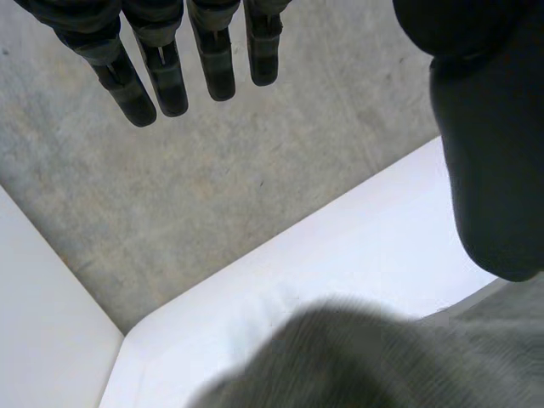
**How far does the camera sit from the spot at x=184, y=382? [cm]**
37.8 cm.

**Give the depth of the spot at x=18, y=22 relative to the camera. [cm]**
48.3 cm.

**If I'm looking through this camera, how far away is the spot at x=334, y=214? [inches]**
23.6 in.

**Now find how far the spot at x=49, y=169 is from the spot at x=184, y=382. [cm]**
39.6 cm.

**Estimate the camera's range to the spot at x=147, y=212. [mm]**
577 mm.

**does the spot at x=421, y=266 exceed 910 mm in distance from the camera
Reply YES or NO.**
NO.

